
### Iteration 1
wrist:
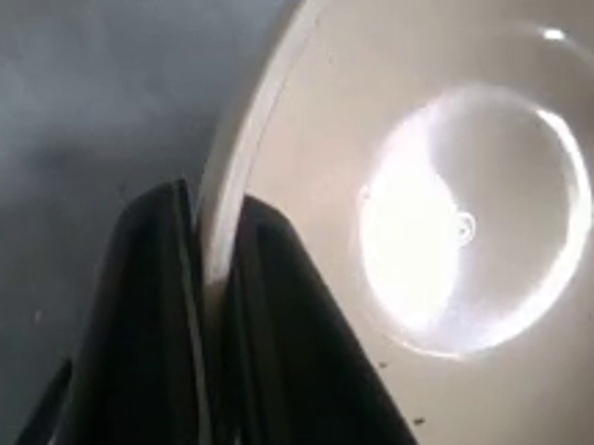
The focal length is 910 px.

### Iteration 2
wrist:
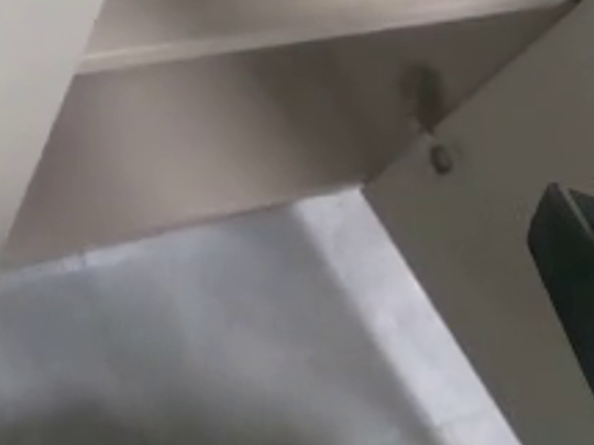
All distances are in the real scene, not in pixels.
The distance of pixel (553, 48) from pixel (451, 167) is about 16 cm.
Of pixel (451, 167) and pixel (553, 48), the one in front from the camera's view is pixel (553, 48).
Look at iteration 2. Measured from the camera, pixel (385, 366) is 100 cm away.
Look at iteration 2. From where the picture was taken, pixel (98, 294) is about 86 cm away.
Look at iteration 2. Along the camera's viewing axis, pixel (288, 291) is 97 cm out.
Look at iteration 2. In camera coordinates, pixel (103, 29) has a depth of 46 cm.
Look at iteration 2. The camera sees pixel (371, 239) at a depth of 105 cm.
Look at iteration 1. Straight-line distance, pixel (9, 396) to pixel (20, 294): 8 cm.
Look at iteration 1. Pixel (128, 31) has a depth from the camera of 70 cm.
